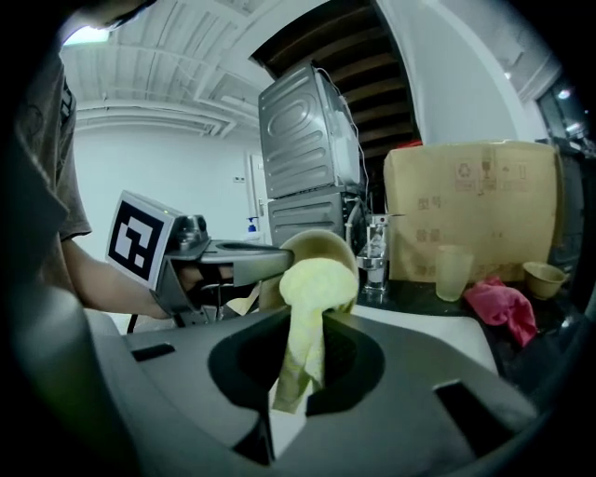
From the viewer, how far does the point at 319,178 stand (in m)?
0.638

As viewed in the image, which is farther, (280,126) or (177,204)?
(177,204)

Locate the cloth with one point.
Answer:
(312, 287)

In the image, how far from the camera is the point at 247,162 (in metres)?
2.278

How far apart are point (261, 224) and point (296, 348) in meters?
2.611

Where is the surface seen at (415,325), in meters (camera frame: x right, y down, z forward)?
(0.194, 0.148, 0.170)

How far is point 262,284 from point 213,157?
96.90 inches

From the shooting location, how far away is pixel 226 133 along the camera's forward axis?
1.779 metres

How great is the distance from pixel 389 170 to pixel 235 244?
377 millimetres

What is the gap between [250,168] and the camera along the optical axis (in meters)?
2.325

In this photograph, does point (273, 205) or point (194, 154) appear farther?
point (194, 154)

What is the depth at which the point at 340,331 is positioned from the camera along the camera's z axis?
72 mm

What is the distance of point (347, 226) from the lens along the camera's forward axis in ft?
2.045

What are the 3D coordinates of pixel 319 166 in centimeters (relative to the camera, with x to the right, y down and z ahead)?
(9.7, -33.4, 62.4)

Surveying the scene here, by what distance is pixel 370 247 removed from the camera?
241 mm

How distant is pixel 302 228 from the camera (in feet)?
2.492

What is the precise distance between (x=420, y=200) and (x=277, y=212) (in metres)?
0.729

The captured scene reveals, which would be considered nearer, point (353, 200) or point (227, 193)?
point (353, 200)
